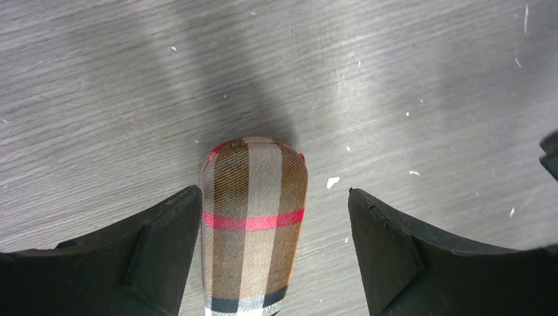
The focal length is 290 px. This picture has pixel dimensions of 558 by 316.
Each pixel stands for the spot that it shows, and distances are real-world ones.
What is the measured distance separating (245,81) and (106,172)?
10.0 centimetres

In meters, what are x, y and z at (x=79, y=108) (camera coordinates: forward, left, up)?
(0.150, 0.106, 0.028)

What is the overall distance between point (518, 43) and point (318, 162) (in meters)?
0.145

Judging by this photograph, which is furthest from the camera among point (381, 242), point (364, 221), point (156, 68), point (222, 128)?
point (222, 128)

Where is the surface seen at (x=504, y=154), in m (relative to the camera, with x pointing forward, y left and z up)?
(0.220, -0.176, 0.004)

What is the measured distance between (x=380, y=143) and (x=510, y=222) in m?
0.177

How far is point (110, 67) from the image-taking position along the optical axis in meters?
0.143

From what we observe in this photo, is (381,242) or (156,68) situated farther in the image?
(156,68)

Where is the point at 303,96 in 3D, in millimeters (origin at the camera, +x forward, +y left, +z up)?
(169, -14, 38)

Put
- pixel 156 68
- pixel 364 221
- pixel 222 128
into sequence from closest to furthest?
pixel 364 221 < pixel 156 68 < pixel 222 128

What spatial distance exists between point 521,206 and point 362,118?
193 millimetres

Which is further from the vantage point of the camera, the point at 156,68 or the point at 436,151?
the point at 436,151

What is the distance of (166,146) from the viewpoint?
0.169m

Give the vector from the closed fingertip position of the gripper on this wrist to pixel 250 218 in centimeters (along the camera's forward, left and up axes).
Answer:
(0.7, 1.3, -1.5)

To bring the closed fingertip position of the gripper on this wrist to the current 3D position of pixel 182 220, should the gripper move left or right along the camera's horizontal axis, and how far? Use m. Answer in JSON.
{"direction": "left", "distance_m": 0.038}

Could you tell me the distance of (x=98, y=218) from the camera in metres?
0.184

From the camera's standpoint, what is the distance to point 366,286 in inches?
4.73

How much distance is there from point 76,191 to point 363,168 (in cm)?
18.7

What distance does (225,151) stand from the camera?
152 millimetres

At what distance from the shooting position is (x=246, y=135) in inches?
6.86

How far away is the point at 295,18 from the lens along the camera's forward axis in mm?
147

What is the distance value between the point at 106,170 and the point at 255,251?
10.2 cm

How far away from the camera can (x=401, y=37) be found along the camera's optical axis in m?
0.162

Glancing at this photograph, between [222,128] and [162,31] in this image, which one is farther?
[222,128]

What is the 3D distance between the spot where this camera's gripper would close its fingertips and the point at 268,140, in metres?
0.034

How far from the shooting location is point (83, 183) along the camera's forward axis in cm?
17.1

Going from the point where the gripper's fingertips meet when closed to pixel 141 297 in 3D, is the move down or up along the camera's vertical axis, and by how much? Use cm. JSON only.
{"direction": "down", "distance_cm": 2.3}
